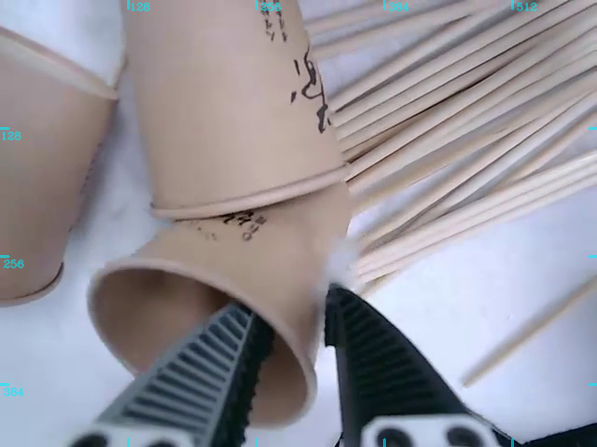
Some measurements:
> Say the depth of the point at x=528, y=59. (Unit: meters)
approx. 0.173m
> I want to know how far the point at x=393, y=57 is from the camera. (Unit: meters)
approx. 0.176m
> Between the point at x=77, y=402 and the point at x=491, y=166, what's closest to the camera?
the point at x=491, y=166
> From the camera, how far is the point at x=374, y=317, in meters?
approx. 0.113m
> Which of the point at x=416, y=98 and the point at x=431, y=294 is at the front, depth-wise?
the point at x=416, y=98
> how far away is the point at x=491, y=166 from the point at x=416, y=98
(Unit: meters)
approx. 0.046m
